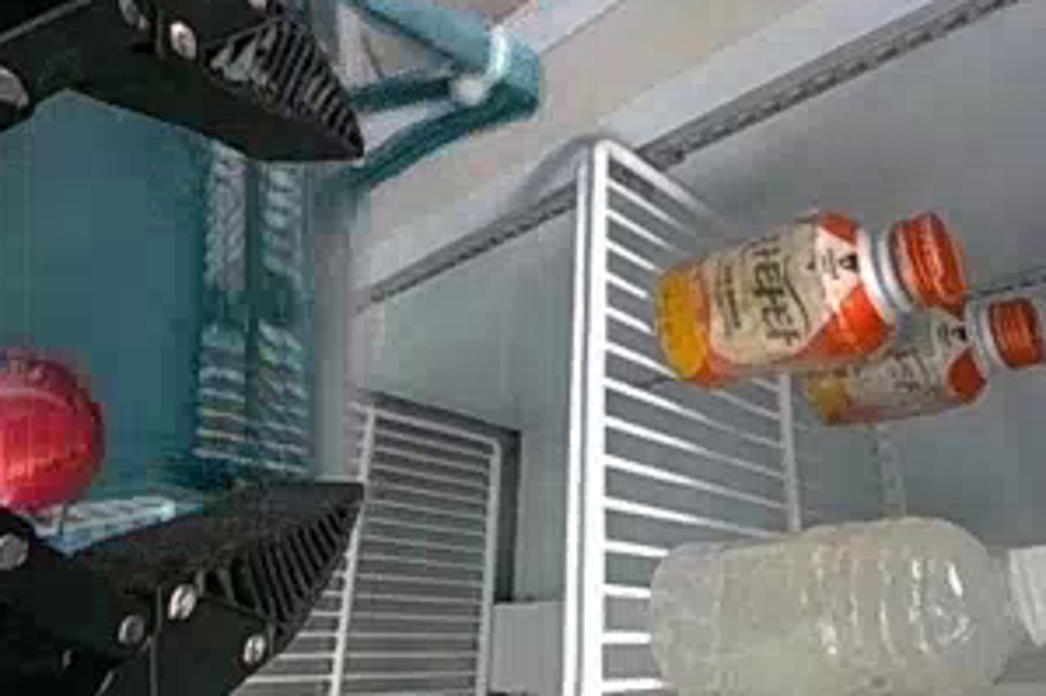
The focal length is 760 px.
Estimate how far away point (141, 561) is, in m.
0.12
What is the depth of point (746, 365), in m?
0.34
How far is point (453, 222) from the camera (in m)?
0.45
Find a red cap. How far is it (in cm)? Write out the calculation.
Pixel: (932, 257)
Endpoints: (918, 220), (943, 303)
Size in pixels = √((943 − 918)² + (303 − 220)²) = 87 px
True size ≈ 3.5 cm
Depth = focal length × true size / size in pixels = 760 × 3.5 / 87 = 30.6 cm
